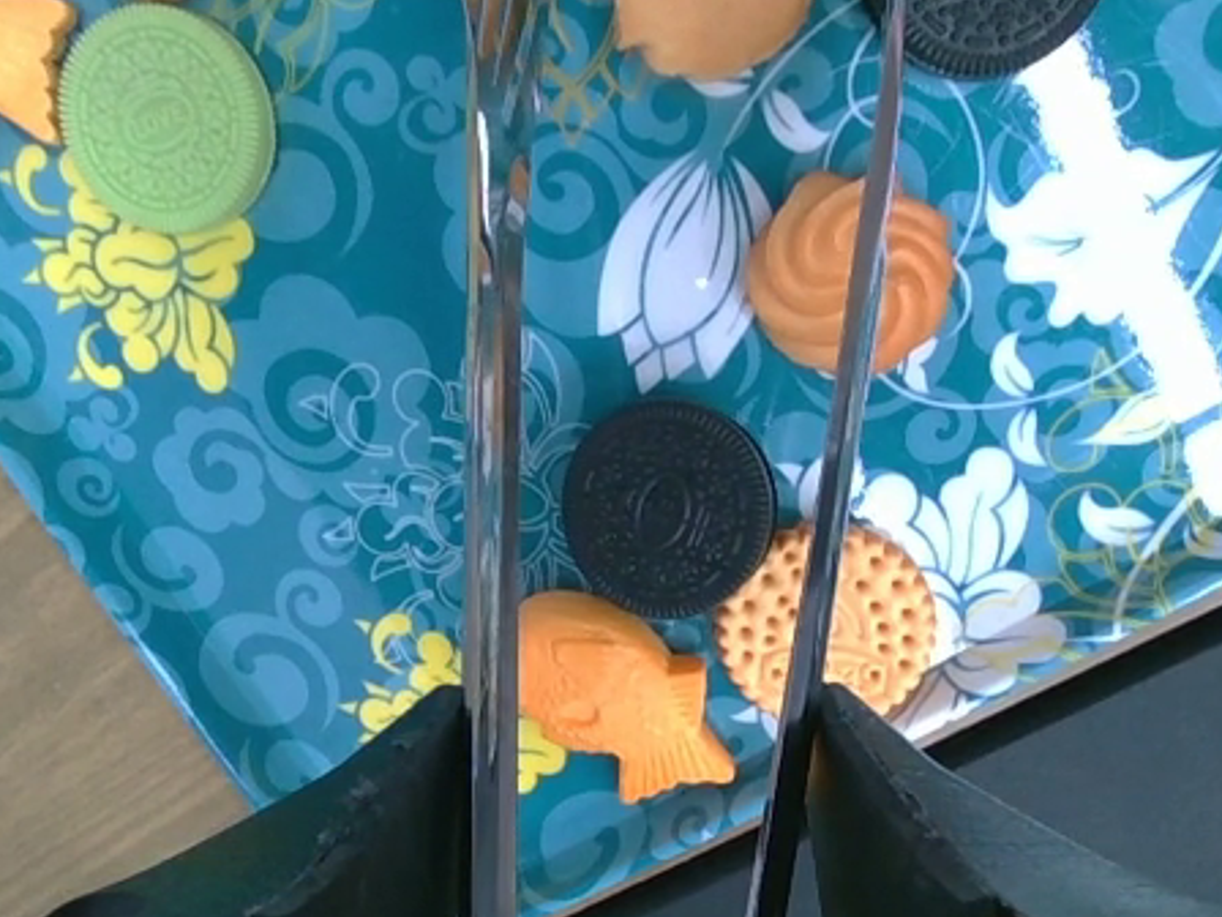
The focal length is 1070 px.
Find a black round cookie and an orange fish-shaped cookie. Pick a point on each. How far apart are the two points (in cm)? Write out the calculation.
Black round cookie: pixel (669, 506), depth: about 22.2 cm
Orange fish-shaped cookie: pixel (617, 694), depth: about 23.7 cm
Offset in the image plane: about 4.2 cm
Depth offset = 23.7 - 22.2 = 1.5 cm
Straight-line distance = sqrt(offset in the image plane^2 + depth offset^2) = sqrt(4.2^2 + 1.5^2) = 4.5 cm
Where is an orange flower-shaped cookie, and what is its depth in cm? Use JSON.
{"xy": [803, 271], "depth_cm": 21.3}
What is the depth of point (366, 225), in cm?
22.8
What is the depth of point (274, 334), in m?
0.236
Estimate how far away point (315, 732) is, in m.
0.264
